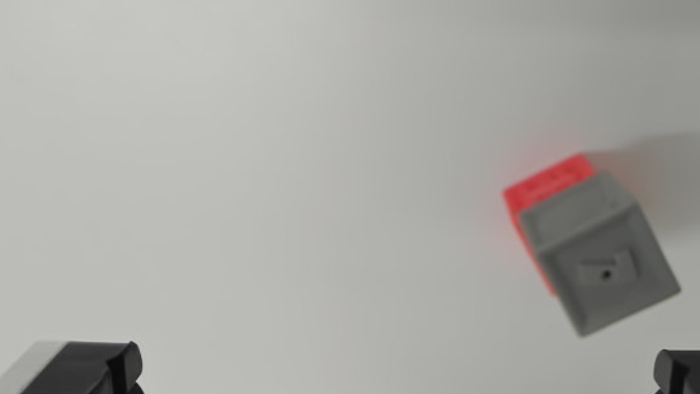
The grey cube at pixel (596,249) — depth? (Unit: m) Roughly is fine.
0.31 m

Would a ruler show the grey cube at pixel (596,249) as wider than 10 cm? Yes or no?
no

